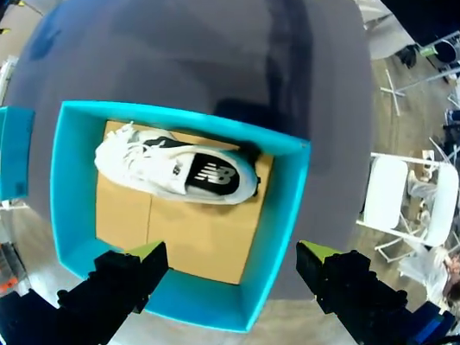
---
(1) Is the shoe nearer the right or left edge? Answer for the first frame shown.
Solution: left
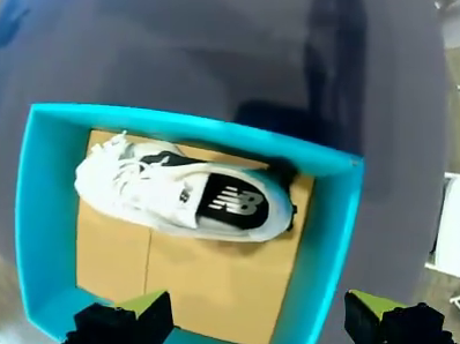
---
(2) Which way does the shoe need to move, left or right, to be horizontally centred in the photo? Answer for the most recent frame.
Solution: right
